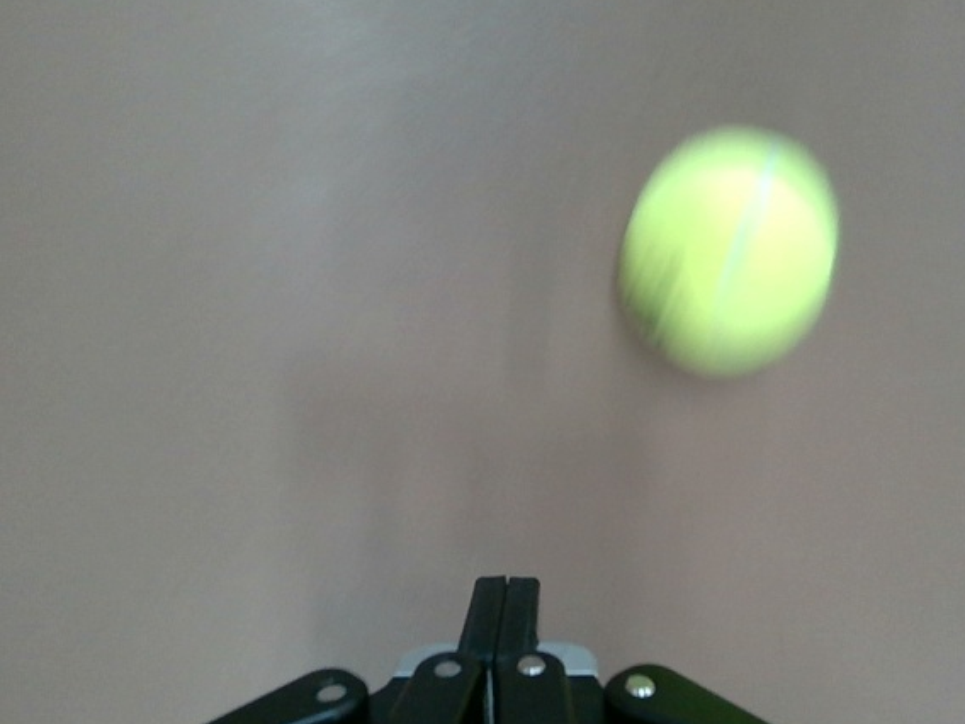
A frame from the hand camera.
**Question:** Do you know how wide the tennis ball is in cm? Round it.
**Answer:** 7 cm

